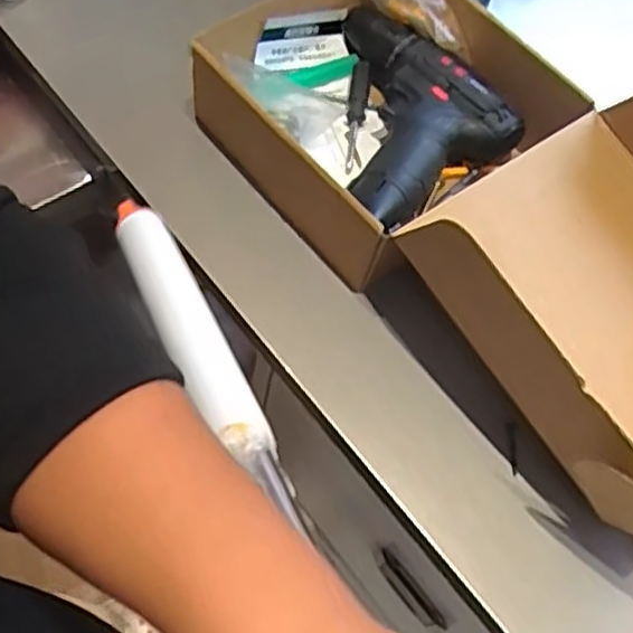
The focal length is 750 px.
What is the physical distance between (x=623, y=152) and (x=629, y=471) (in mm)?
239

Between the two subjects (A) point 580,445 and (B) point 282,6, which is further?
(B) point 282,6

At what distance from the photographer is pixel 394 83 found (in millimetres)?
606

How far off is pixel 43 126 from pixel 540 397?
523 millimetres

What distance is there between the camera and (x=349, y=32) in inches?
25.66

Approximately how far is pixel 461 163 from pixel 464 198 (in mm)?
102

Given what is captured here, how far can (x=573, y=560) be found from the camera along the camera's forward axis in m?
0.49

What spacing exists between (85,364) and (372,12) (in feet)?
1.72

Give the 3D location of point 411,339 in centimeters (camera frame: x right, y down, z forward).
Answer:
(6.5, 1.6, 54.0)

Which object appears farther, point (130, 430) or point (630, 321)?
point (630, 321)

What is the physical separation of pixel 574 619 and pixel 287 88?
1.406ft

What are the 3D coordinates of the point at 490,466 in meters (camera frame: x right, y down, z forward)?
(0.111, 0.098, 0.508)

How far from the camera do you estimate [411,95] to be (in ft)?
1.95

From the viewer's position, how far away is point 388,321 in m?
0.55

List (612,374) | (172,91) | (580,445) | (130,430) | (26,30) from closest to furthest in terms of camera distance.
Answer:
1. (130,430)
2. (580,445)
3. (612,374)
4. (26,30)
5. (172,91)

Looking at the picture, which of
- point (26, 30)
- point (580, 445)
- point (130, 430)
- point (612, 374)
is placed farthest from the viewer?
point (26, 30)

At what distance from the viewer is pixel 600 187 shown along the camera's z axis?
538 millimetres

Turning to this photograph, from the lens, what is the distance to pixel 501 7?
0.77 m

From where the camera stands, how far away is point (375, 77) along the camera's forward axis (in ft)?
2.08

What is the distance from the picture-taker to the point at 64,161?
70.7 cm

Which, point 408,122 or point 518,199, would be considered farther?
point 408,122

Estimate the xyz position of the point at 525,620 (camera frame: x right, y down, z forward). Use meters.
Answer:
(0.125, 0.185, 0.480)

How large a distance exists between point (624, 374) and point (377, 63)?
1.021ft
